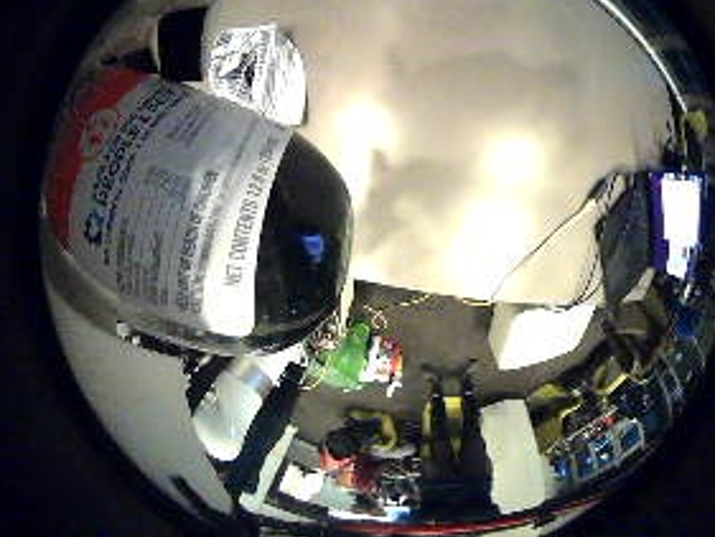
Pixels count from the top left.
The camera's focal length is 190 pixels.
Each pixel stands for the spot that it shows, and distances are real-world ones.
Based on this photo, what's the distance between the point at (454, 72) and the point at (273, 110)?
roughly 325 millimetres

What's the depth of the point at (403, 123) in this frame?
roughly 237 millimetres

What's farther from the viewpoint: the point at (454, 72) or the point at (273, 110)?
the point at (273, 110)

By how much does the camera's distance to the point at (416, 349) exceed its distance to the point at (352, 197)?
roughly 1041 millimetres

